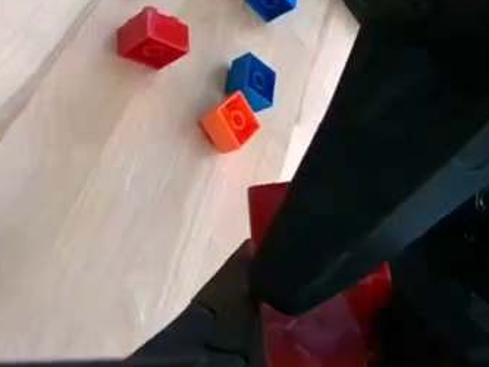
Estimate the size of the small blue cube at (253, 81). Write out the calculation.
Physical size ≈ 4.0 cm
Edges: (231, 67), (273, 95)
Apparent size = √((273 − 231)² + (95 − 67)²) = 50 px
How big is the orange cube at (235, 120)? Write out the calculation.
Physical size ≈ 3.8 cm
Edges: (209, 138), (252, 110)
Apparent size = √((252 − 209)² + (138 − 110)²) = 51 px
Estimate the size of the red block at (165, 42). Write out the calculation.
Physical size ≈ 4.1 cm
Edges: (124, 26), (188, 51)
Apparent size = √((188 − 124)² + (51 − 26)²) = 69 px
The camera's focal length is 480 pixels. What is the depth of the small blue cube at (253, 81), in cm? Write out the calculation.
Depth = focal length × physical size ÷ apparent size = 480 × 4.0 ÷ 50 = 38.4 cm
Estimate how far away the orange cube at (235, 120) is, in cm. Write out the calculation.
Depth = focal length × physical size ÷ apparent size = 480 × 3.8 ÷ 51 = 35.8 cm
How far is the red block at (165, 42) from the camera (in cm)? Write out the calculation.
Depth = focal length × physical size ÷ apparent size = 480 × 4.1 ÷ 69 = 28.5 cm
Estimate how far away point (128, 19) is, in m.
0.303
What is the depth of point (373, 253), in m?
0.074
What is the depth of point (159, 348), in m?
0.060
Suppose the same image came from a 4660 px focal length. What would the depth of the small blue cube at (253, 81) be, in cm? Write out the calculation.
Depth = focal length × physical size ÷ apparent size = 4660 × 4.0 ÷ 50 = 372.8 cm
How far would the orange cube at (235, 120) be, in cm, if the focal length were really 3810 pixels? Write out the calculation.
Depth = focal length × physical size ÷ apparent size = 3810 × 3.8 ÷ 51 = 283.9 cm
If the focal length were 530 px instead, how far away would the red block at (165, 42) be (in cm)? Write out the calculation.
Depth = focal length × physical size ÷ apparent size = 530 × 4.1 ÷ 69 = 31.5 cm
